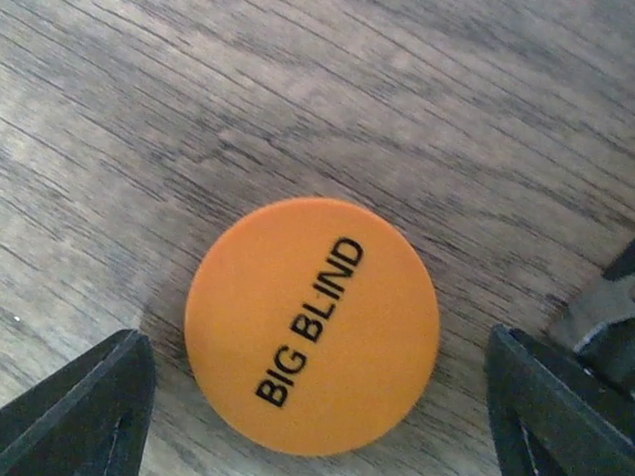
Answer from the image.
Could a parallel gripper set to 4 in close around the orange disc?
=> Yes.
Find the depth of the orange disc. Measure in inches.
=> 3.7
